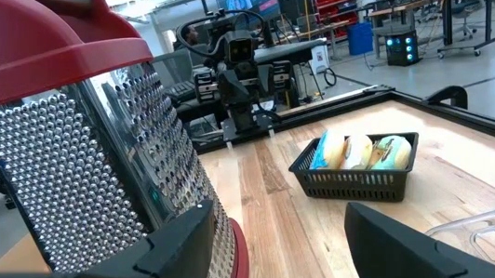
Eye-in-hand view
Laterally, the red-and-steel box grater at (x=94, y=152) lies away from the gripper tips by 3.6 in left.
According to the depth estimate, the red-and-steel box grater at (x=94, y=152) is 6.2 in from the camera.
